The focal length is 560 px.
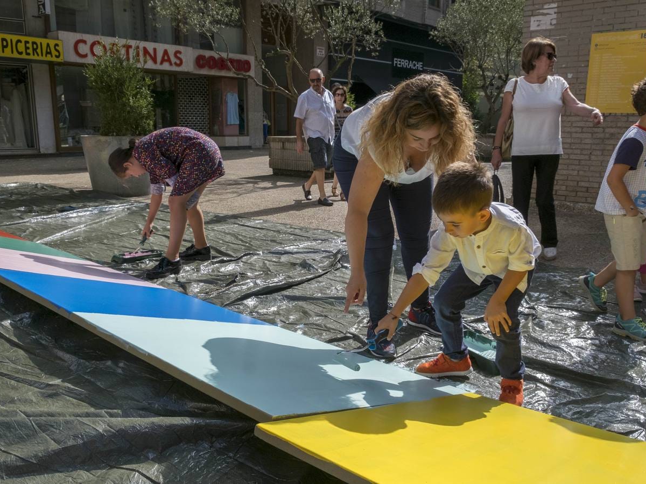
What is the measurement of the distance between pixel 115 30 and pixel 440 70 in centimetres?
1617

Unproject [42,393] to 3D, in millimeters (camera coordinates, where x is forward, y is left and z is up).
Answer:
(2217, 1101, -596)

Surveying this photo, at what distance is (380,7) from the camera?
20.7m

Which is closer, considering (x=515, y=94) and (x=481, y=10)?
(x=515, y=94)

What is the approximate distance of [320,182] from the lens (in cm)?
733

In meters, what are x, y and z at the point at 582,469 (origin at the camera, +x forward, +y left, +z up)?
(1.58, -0.74, -0.65)

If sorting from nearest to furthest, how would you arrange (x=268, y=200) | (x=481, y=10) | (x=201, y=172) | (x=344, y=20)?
1. (x=201, y=172)
2. (x=268, y=200)
3. (x=344, y=20)
4. (x=481, y=10)

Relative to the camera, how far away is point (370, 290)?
2863mm

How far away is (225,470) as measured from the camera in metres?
1.83

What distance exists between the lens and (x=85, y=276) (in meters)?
3.52

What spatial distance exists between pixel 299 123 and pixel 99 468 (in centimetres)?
654

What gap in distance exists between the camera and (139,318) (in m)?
2.72

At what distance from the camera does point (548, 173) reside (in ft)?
15.0

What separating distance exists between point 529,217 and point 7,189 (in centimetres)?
707

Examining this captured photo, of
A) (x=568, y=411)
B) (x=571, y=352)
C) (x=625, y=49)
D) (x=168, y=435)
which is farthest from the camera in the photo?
(x=625, y=49)

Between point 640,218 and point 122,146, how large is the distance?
6615 mm

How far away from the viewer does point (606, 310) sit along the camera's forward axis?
346 cm

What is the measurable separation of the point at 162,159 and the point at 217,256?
3.41ft

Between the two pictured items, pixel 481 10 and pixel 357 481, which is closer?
pixel 357 481

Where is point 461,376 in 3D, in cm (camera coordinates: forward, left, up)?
(262, -65, -63)

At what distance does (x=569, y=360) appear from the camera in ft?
9.20

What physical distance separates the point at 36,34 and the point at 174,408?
16.0 metres

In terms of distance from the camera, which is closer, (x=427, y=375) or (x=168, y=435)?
(x=168, y=435)
